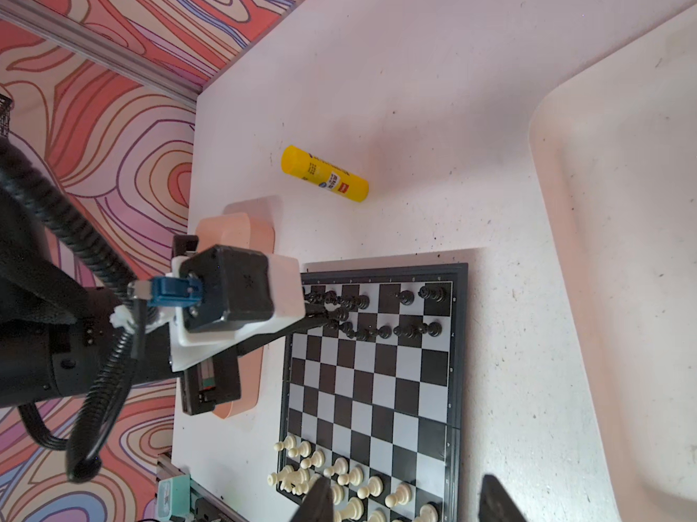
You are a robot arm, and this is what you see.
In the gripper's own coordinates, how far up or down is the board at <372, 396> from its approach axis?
Down 15.1 centimeters.
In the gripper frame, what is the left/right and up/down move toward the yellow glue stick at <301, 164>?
Left 8.9 centimeters, then up 3.9 centimeters.
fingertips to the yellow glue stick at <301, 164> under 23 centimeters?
Nope.
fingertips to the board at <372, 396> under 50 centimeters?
Yep.
